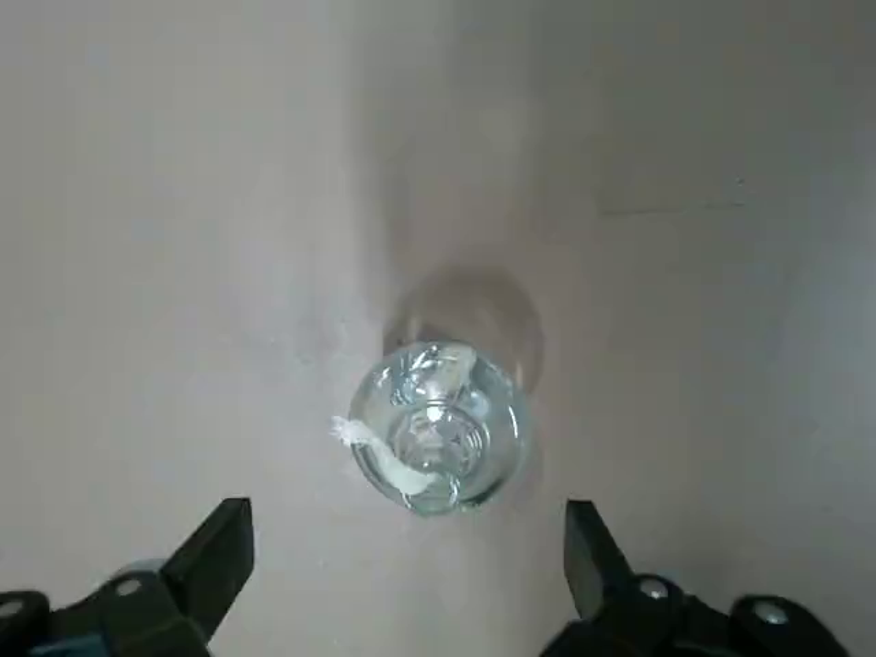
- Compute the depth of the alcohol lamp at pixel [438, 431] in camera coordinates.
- 20.6 cm
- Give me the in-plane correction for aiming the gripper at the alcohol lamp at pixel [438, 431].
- right 0.7 cm, then up 0.7 cm
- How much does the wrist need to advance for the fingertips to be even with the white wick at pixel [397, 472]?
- 2.8 cm
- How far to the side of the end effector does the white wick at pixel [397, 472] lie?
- left 0.7 cm
